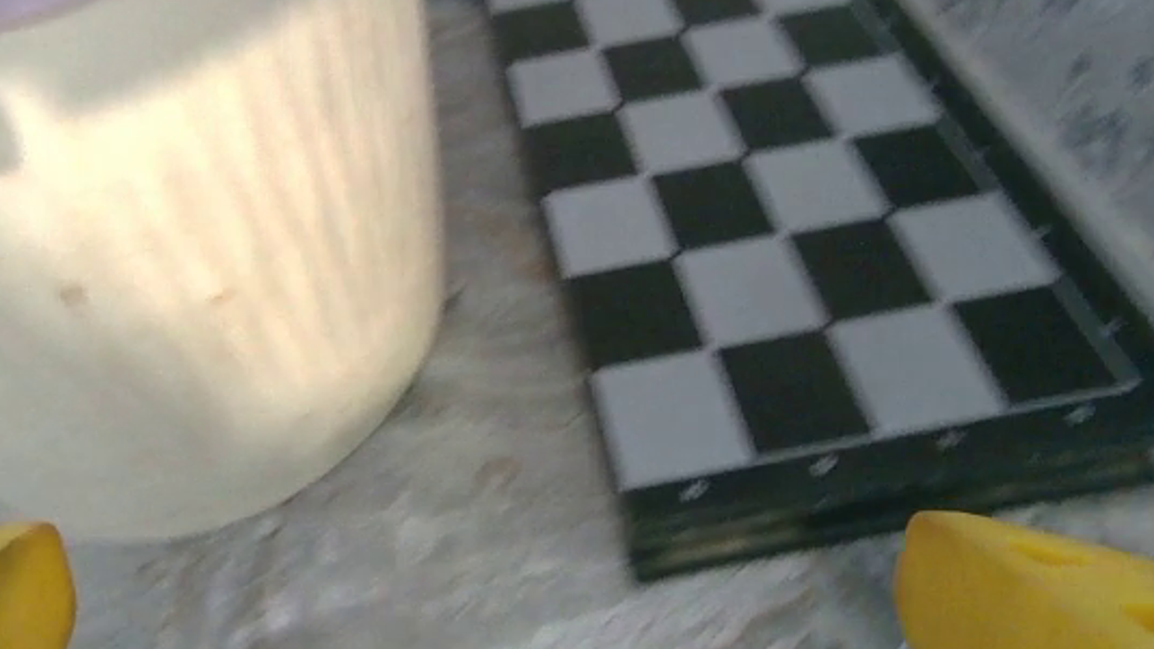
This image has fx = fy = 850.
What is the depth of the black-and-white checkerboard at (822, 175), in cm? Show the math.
Physical size: about 17.7 cm
Edges: (554, 250), (993, 128)
Size in the image = sqrt((993 - 554)^2 + (250 - 128)^2) = 456 px
Distance from the camera = focal length * physical size / size in the image = 850 * 17.7 / 456 = 33.0 cm
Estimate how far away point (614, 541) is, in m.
0.282
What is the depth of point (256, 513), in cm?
30.0
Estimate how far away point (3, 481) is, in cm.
24.0
